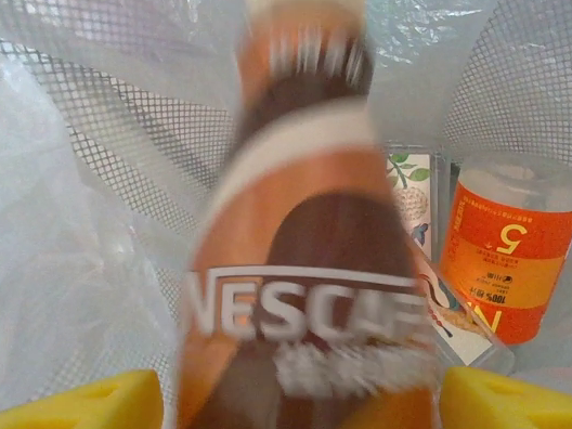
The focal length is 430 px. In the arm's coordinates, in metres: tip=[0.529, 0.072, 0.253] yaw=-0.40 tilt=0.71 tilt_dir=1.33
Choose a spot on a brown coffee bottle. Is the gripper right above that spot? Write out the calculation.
Brown coffee bottle: pixel (310, 315)
Spot straight below the gripper: (299, 390)
Offset right in the picture: about 0.005 m
Offset up in the picture: about 0.015 m
Picture right, in the arm's axes = (cos(yaw), sin(yaw)) = (cos(-0.40), sin(-0.40)) = (0.921, -0.389)
Picture up, in the arm's axes = (-sin(yaw), cos(yaw)) = (0.389, 0.921)
Move = offset right * picture right + offset up * picture up = 0.005 * (0.921, -0.389) + 0.015 * (0.389, 0.921) = (0.010, 0.012) m
Goal = tip + move = (0.529, 0.072) + (0.010, 0.012) = (0.539, 0.084) m
Distance to move = sqrt(0.010^2 + 0.012^2) = 0.016 m
Lined up (within 0.02 m)? 0.016 < 0.02, so yes
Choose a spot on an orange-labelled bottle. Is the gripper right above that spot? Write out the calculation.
Orange-labelled bottle: pixel (506, 252)
Spot straight below the gripper: (299, 390)
Offset right in the picture: about 0.081 m
Offset up in the picture: about 0.047 m
Picture right, in the arm's axes = (cos(yaw), sin(yaw)) = (cos(-0.40), sin(-0.40)) = (0.921, -0.389)
Picture up, in the arm's axes = (-sin(yaw), cos(yaw)) = (0.389, 0.921)
Move = offset right * picture right + offset up * picture up = 0.081 * (0.921, -0.389) + 0.047 * (0.389, 0.921) = (0.093, 0.012) m
Goal = tip + move = (0.529, 0.072) + (0.093, 0.012) = (0.622, 0.084) m
Distance to move = sqrt(0.093^2 + 0.012^2) = 0.094 m
Lined up (within 0.02 m)? 0.094 >= 0.02, so no
